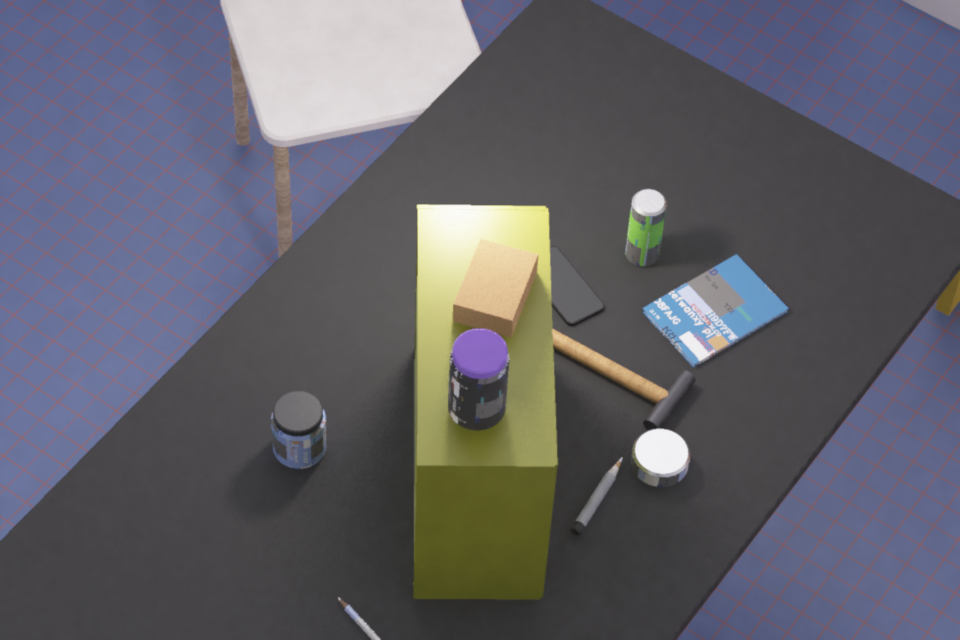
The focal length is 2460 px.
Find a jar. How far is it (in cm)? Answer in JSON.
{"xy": [298, 429], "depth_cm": 354.0}
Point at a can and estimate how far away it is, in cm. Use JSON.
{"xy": [645, 227], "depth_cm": 377.7}
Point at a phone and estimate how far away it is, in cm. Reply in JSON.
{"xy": [571, 291], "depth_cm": 381.6}
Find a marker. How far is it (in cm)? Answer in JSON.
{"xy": [595, 500], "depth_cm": 358.4}
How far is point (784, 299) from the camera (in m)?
3.832
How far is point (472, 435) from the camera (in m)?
3.245
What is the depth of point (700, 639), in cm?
441.0
